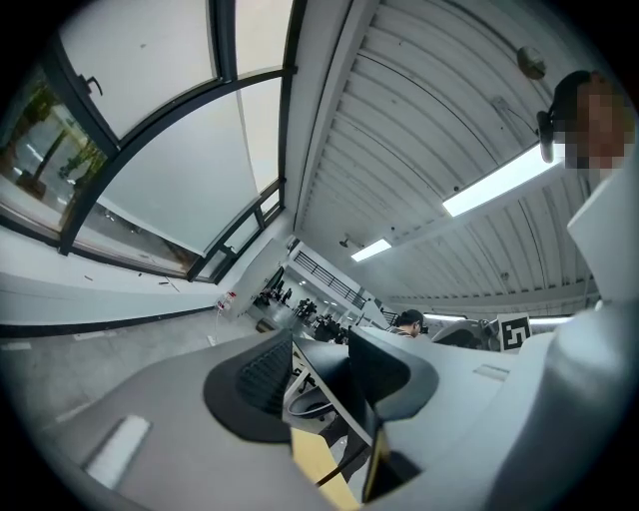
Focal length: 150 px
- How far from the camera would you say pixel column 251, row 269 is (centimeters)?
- 279.8 cm
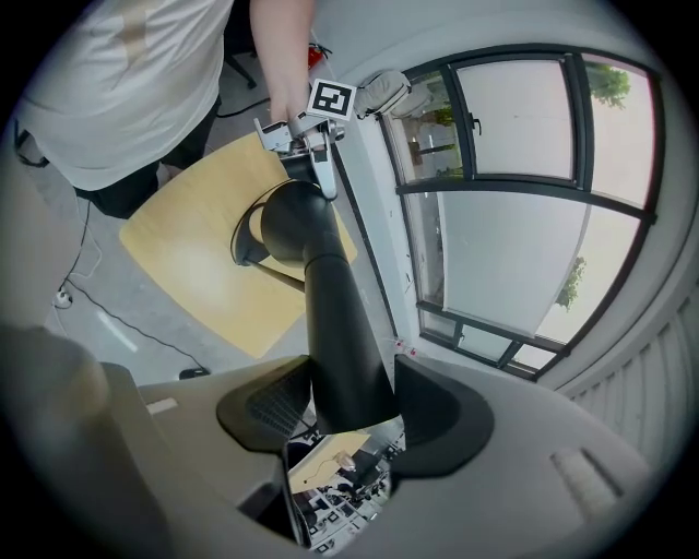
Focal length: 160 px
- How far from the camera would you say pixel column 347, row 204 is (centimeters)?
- 162.9 cm
